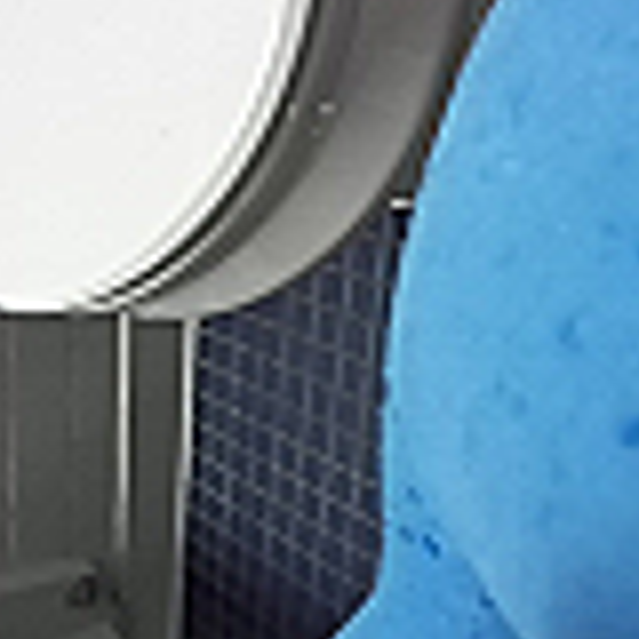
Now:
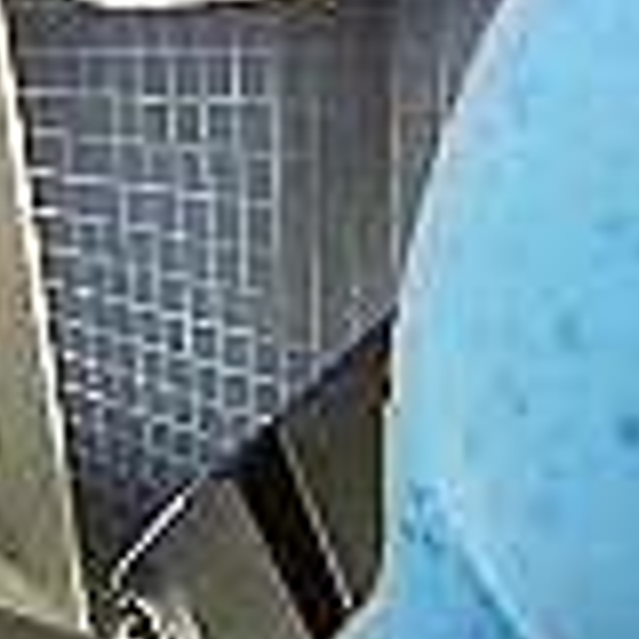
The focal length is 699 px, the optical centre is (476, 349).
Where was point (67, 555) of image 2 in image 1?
[169, 630]
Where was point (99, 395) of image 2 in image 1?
[228, 500]
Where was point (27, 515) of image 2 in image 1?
[145, 595]
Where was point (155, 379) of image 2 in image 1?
[287, 503]
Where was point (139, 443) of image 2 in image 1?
[260, 554]
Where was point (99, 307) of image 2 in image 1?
[245, 426]
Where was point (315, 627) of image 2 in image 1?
out of view
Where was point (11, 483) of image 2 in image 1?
[137, 563]
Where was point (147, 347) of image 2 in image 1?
[284, 473]
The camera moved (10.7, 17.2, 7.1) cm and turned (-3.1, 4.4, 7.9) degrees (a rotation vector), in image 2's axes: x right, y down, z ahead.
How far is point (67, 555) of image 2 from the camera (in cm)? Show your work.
Match in image 1: (169, 630)
Lens distortion: small
Corrected for the turn = (169, 630) rotated by (3.1, -4.4, -7.9) degrees = (151, 639)
Parallax in x = 151 - 67 = 84 px
Pixels from centre = 151 - 476 = -325 px
Depth = (focal length * move right - pixels from centre * move ahead) / parallax = (699 * 10.7 - (-325) * 7.1) / 84 = (7479.3 - (-2307.5)) / 84 = 9786.8 / 84 = 116.5 cm
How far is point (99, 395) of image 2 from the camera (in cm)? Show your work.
Match in image 1: (228, 500)
Lens distortion: small
Corrected for the turn = (228, 500) rotated by (3.1, -4.4, -7.9) degrees = (190, 502)
Parallax in y = 502 - 395 = 107 px
Pixels from centre = 502 - 349 = 153 px
Depth = (focal length * move down - pixels from centre * move ahead) / parallax = (699 * 17.2 - 153 * 7.1) / 107 = (12022.8 - 1086.3) / 107 = 10936.5 / 107 = 102.2 cm
